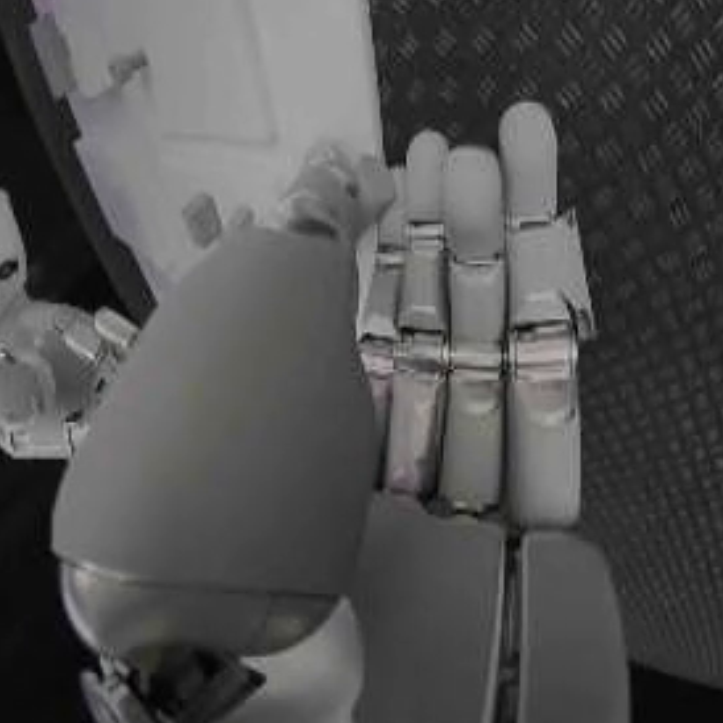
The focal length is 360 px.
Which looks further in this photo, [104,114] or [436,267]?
[104,114]

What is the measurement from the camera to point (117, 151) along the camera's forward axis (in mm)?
237

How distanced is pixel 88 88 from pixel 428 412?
0.957ft

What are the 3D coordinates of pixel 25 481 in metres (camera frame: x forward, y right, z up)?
(0.797, -1.027, -0.366)

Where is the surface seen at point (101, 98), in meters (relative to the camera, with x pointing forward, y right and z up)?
(0.205, -0.209, 0.165)

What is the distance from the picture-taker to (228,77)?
12.6cm

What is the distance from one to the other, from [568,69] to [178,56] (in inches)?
6.54

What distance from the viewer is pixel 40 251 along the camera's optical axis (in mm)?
861

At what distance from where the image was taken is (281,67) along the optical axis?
0.116 meters

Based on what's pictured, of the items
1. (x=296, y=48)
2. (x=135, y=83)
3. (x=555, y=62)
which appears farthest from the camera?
(x=135, y=83)

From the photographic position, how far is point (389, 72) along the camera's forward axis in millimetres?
101

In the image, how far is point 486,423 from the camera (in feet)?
0.297

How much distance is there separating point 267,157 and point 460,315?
0.109 metres

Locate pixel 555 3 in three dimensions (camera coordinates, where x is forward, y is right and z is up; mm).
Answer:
(65, 53, 68)

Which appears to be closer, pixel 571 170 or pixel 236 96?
pixel 571 170

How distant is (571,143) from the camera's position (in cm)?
8.6

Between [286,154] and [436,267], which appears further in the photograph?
[286,154]

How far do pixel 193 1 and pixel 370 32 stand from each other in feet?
0.272

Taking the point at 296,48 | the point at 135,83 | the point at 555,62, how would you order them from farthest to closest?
1. the point at 135,83
2. the point at 296,48
3. the point at 555,62

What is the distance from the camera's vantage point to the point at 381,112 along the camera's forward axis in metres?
0.112

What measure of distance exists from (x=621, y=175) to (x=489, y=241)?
1.77 inches

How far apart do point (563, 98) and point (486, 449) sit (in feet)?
0.255

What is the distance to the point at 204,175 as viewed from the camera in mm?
182
